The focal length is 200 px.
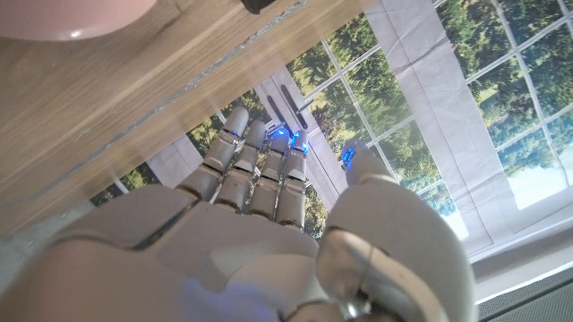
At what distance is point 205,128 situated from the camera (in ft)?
1.836

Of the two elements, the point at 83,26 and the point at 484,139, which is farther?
the point at 484,139

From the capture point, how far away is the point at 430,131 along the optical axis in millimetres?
544

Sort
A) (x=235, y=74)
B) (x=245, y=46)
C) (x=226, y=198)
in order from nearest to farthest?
(x=226, y=198), (x=245, y=46), (x=235, y=74)

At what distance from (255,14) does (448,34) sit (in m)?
0.531

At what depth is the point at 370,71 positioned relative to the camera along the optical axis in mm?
519

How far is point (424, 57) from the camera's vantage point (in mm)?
509

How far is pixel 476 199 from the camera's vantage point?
578mm

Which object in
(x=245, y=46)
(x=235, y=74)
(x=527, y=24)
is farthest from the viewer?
(x=527, y=24)

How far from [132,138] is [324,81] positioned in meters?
0.437

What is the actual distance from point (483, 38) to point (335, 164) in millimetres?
460

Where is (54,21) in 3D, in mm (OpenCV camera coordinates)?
(-121, -70, 104)

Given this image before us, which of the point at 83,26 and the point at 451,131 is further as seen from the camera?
the point at 451,131

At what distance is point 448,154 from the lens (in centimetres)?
55.5

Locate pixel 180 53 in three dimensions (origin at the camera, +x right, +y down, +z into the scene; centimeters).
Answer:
(-11.4, -11.1, 20.9)

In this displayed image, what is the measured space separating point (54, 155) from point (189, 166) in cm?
34.3

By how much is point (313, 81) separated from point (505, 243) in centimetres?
72.2

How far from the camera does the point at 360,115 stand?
1.789 feet

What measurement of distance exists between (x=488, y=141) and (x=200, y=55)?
28.07 inches

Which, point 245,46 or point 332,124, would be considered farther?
point 332,124

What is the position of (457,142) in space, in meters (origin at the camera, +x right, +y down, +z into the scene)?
(0.456, -0.064, 0.547)

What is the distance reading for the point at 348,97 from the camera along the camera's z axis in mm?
535

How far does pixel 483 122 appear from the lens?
53.2 centimetres
